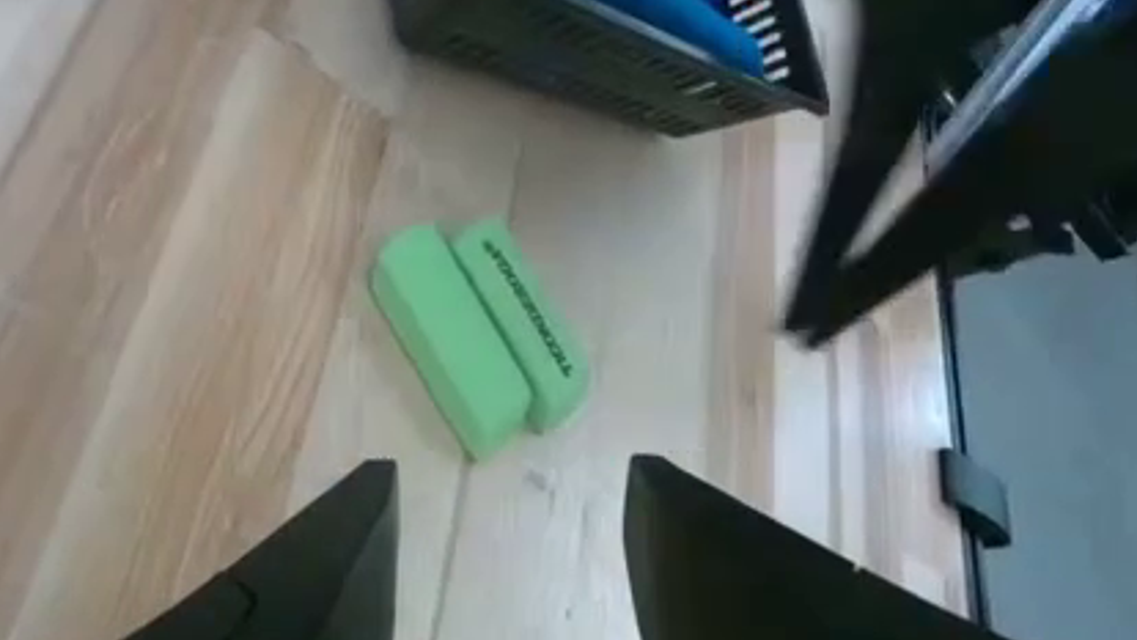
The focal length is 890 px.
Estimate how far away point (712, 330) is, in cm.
31.4
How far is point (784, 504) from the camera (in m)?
0.312
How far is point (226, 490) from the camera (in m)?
0.185
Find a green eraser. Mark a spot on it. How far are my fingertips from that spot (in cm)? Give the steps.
Where the fingertips would meet: pixel (522, 494), depth: about 11.0 cm
Green eraser: pixel (424, 298), depth: about 22.1 cm
Forward = object depth - fingertip depth = 22.1 - 11.0 = 11.1 cm
Right of the fingertips: about -1.4 cm
Down from the fingertips: about -2.9 cm
Straight-line distance = sqrt(forward^2 + right^2 + down^2) = sqrt(11.1^2 + (-1.4)^2 + (-2.9)^2) = 11.6 cm
